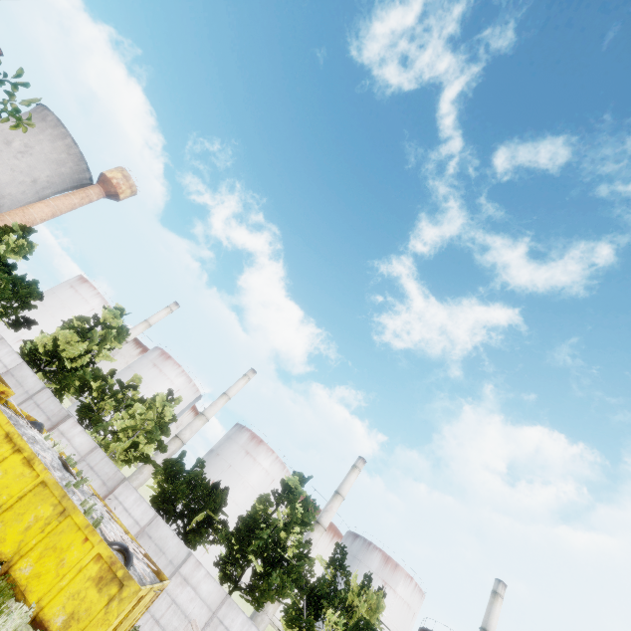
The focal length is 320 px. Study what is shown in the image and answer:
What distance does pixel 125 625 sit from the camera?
486 inches

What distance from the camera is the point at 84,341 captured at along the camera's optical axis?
26.6 metres

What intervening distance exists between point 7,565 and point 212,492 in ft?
45.4

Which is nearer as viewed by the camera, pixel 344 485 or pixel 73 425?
pixel 73 425

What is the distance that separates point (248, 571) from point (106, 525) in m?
73.2

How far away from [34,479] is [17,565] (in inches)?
109

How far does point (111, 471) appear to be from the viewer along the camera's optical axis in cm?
1919

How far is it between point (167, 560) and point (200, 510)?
23.7 ft

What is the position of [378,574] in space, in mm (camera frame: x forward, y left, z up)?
(42144, -8327, -34471)

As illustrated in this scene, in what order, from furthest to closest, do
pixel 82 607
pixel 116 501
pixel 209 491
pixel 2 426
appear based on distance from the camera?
pixel 209 491 > pixel 116 501 > pixel 2 426 > pixel 82 607

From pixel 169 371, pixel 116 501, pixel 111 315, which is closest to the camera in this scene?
pixel 116 501

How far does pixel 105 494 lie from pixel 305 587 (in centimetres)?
1454

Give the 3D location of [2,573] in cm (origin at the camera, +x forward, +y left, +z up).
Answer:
(1070, 1059, -874)

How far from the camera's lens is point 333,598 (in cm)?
2195

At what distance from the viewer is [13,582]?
1066 centimetres

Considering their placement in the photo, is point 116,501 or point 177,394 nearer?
point 116,501

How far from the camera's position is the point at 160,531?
1781 centimetres

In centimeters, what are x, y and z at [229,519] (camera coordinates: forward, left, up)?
(4398, 1199, -2825)

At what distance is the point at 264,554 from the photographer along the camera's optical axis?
62.1 feet

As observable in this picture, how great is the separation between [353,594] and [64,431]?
2180 cm

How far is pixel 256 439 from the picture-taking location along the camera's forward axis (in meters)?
49.8

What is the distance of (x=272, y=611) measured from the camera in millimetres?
37932

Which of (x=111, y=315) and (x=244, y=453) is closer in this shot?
(x=111, y=315)
